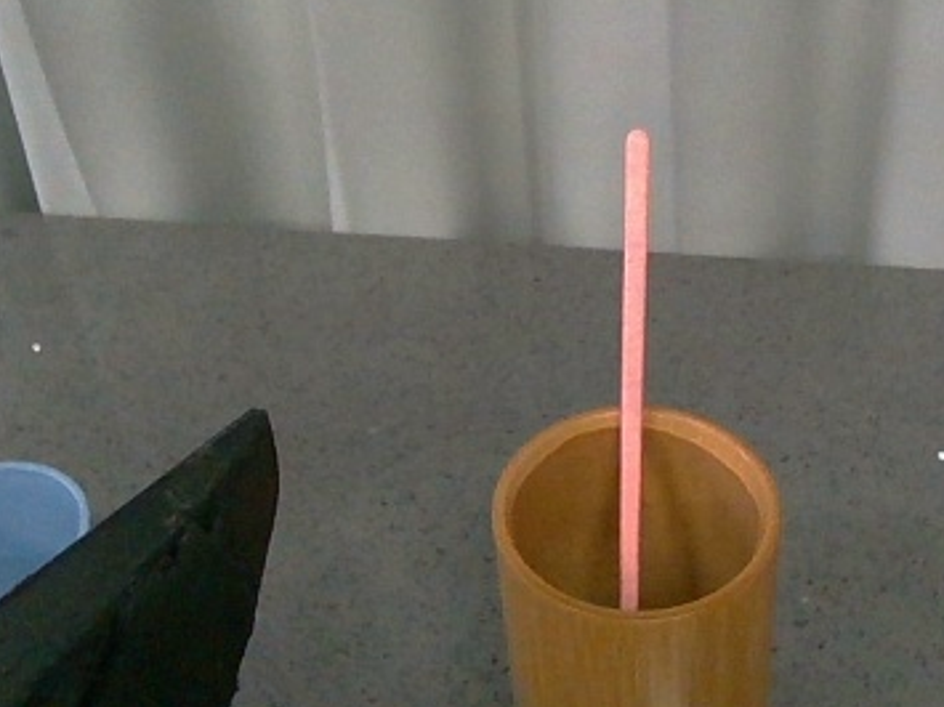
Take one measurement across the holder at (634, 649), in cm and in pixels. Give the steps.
Real size ≈ 7.1 cm
Edge pixels: (506, 619), (772, 619)
Size in the image = 772 - 506 = 266 px
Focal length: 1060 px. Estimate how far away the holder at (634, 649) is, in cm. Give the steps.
Distance from the camera = focal length · real size / size in the image = 1060 · 7.1 / 266 = 28.3 cm
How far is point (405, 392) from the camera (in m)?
0.54
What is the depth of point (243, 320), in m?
0.59
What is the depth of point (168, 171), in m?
0.68
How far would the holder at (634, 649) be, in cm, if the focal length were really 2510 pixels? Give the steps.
Distance from the camera = focal length · real size / size in the image = 2510 · 7.1 / 266 = 67.0 cm
